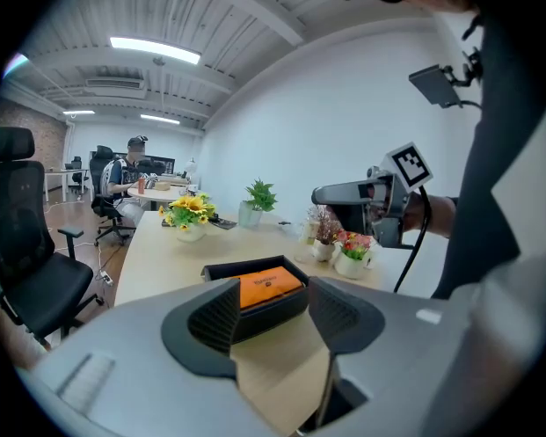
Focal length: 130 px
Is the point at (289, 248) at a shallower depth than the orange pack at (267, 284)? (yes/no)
no
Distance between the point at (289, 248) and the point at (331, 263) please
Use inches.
roughly 8 in
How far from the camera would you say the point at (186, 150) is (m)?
roughly 4.31 m
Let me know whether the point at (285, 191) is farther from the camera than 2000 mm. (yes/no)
no
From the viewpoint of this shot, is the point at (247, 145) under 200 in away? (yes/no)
yes
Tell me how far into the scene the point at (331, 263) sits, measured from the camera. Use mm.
roughly 536 mm
